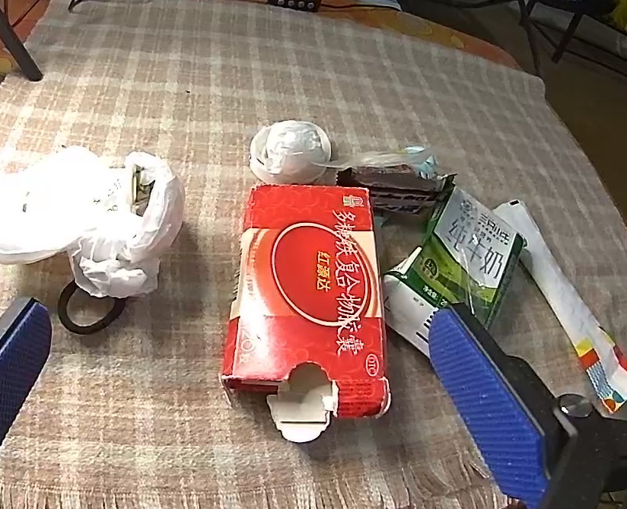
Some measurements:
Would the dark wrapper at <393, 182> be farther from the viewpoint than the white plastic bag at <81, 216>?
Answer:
Yes
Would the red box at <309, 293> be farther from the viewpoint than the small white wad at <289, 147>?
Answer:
No
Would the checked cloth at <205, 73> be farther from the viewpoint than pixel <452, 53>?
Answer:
No
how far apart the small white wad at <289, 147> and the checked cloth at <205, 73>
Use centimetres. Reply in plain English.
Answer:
The actual distance between the small white wad at <289, 147> and the checked cloth at <205, 73> is close to 14.0 centimetres.
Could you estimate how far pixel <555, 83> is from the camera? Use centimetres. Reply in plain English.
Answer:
The z-distance from the camera to pixel <555, 83> is 145.4 centimetres.
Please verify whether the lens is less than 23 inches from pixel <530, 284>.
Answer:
Yes
